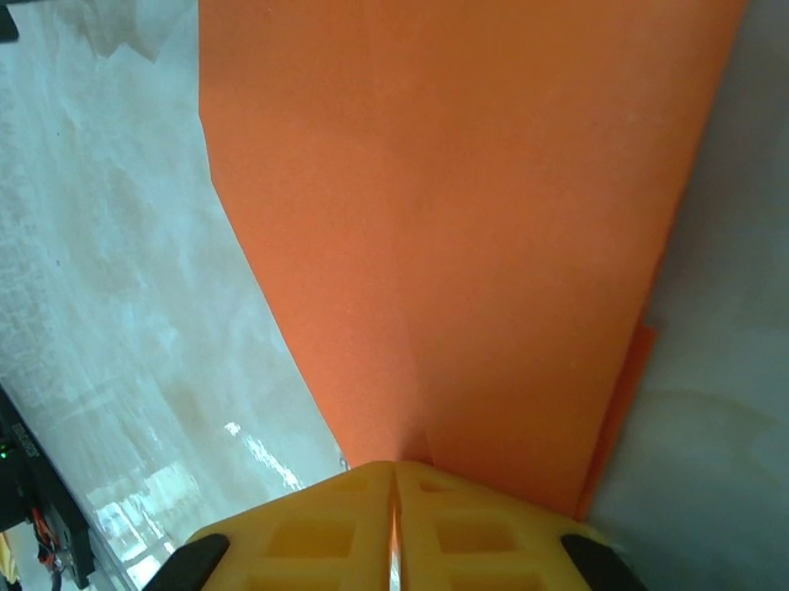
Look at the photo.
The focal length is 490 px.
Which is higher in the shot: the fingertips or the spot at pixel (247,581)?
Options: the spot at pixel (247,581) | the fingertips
the fingertips
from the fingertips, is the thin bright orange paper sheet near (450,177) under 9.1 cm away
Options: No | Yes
Yes
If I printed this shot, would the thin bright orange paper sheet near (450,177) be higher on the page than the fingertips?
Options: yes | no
yes
